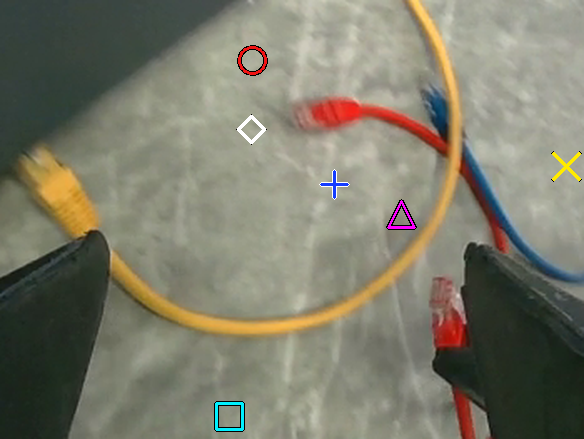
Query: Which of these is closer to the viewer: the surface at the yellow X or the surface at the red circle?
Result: The surface at the red circle
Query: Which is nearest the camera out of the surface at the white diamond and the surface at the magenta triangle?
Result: The surface at the white diamond
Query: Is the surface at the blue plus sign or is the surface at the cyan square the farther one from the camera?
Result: The surface at the blue plus sign
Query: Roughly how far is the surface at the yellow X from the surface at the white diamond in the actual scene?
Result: ~0.288 m
